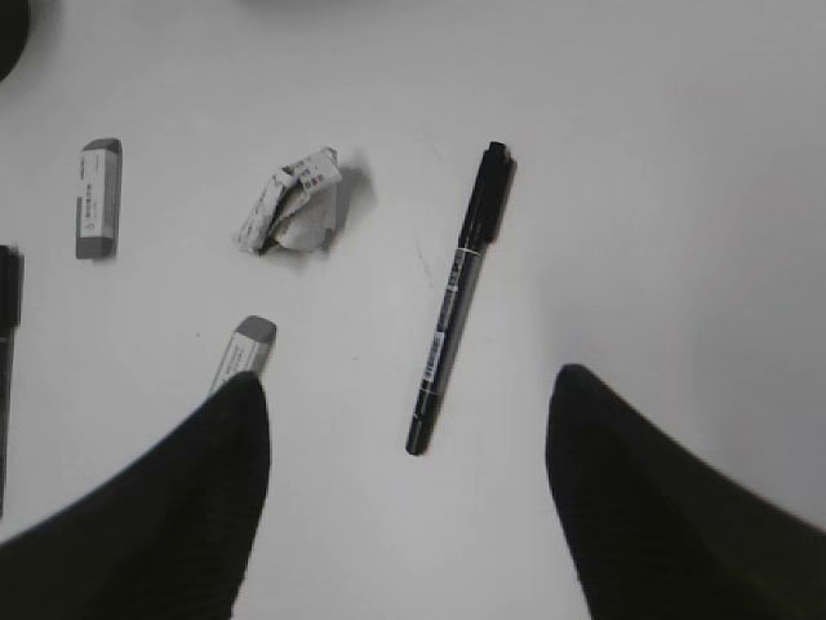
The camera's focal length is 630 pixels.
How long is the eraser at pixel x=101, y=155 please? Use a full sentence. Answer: At full length, the eraser at pixel x=101, y=155 measures close to 2.5 in.
